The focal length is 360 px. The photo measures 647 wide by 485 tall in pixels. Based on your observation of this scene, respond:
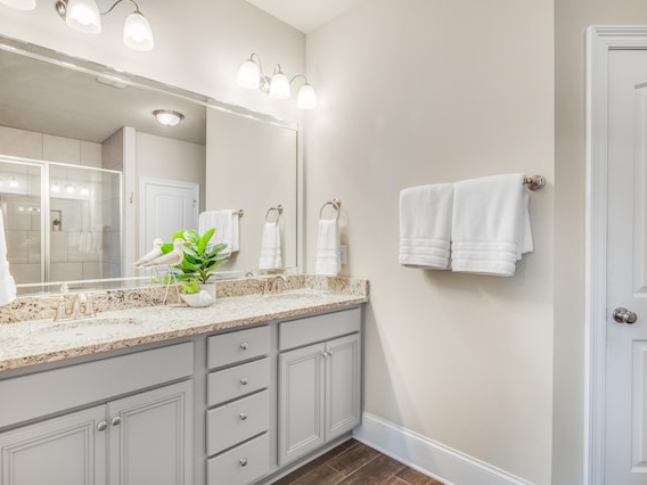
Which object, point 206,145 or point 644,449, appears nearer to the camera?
point 644,449

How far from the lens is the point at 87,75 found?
5.32 feet

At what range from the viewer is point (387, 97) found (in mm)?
2063

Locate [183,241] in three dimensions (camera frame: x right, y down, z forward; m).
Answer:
(-0.71, 0.00, 1.83)

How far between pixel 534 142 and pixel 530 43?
0.42m

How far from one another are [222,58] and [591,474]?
2.73 meters

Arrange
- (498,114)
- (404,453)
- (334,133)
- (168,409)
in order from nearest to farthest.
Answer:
(168,409), (498,114), (404,453), (334,133)

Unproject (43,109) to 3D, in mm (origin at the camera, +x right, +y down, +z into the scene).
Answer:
(-1195, -566, 1517)

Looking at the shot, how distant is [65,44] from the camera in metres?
1.55

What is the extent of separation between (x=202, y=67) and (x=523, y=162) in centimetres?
173

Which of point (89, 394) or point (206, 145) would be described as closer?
point (89, 394)

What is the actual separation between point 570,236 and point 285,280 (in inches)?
62.0

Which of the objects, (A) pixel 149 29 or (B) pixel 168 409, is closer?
(B) pixel 168 409

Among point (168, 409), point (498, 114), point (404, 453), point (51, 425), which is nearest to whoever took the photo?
point (51, 425)

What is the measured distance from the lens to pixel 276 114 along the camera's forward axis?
240cm

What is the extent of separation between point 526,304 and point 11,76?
2.33 metres

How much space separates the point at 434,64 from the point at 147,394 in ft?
6.48

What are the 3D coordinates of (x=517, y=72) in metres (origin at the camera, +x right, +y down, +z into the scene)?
(0.84, -0.74, 1.60)

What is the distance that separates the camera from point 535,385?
155 centimetres

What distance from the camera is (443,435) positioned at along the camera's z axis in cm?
184

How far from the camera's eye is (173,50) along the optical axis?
6.23ft

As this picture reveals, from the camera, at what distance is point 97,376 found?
1.17m

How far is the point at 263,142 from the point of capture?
7.78 ft
